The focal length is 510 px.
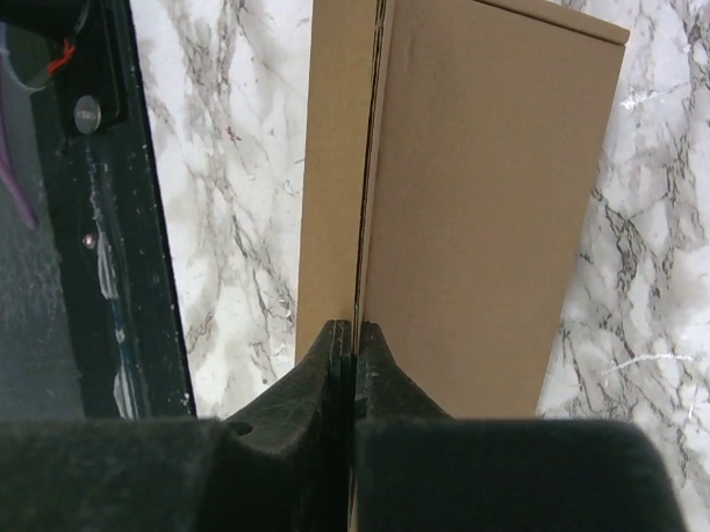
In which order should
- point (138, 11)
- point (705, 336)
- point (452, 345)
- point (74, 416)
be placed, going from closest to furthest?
point (452, 345), point (705, 336), point (138, 11), point (74, 416)

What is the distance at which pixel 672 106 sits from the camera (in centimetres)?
22.8

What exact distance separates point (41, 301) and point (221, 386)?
21.1cm

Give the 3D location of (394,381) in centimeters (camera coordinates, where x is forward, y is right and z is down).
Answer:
(9.4, 0.7, 2.2)

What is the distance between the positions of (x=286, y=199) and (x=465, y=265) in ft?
0.582

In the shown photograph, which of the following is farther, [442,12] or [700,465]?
[700,465]

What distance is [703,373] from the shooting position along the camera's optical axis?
0.761ft

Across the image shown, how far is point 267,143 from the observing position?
0.335 meters

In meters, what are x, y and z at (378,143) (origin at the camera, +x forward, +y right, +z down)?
(0.147, 0.007, -0.036)

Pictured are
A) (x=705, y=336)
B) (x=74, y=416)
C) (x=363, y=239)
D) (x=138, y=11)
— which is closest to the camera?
(x=363, y=239)

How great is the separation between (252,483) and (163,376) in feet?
1.285

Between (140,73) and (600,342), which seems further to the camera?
(140,73)

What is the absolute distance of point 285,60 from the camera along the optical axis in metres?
0.323

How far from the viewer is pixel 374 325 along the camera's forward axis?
13.5cm

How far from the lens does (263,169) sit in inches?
13.33

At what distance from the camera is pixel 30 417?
485 mm

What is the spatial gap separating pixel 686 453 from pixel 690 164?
140 mm

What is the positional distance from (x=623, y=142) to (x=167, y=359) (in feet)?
1.130

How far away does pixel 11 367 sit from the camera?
0.493 metres

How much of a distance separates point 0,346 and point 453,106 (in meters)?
0.521

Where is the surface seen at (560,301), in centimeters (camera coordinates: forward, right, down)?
(23.3, 9.7, 1.7)

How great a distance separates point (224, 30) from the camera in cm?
34.3

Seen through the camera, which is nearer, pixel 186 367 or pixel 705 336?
pixel 705 336
